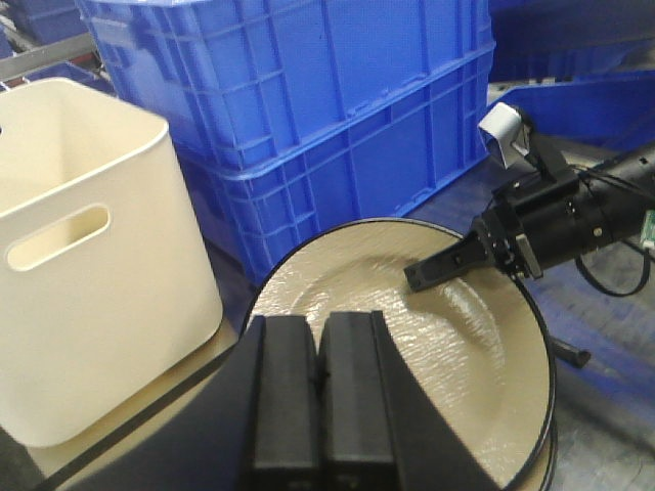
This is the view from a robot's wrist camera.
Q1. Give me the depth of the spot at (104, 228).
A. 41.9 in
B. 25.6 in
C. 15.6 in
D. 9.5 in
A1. C. 15.6 in

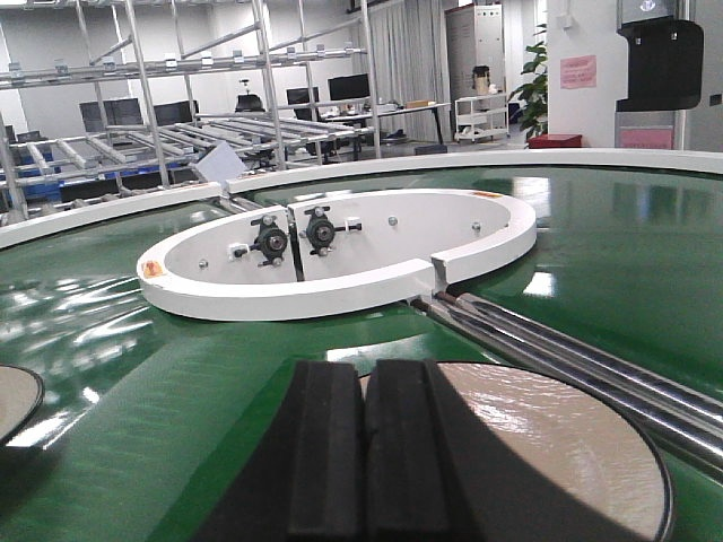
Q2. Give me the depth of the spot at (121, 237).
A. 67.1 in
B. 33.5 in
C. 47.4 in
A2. C. 47.4 in

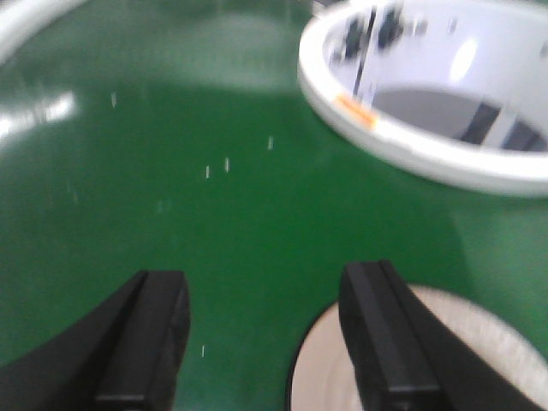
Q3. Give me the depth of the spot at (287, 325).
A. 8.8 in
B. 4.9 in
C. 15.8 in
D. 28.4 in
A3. C. 15.8 in

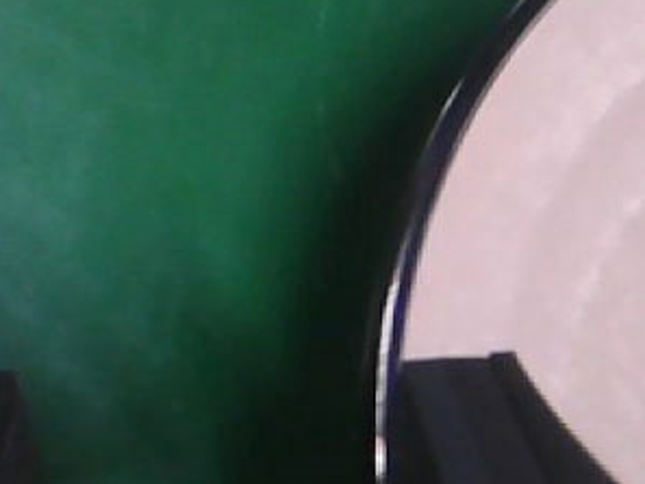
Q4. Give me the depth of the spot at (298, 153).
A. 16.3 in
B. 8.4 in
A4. B. 8.4 in

